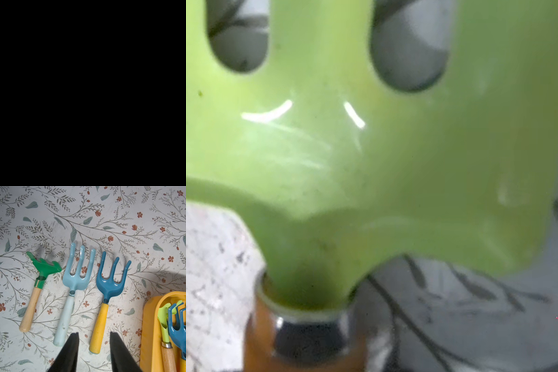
The lime fork at 340,161 sits 7.6 cm from the camera.
The camera sees the spot at pixel 442,78 at a depth of 6.9 cm.
Seen from the camera, the spot at pixel 351,288 lies at a depth of 8.3 cm.
distance from the spot at pixel 447,246 to the lime fork at 340,161 is roughly 2.2 cm
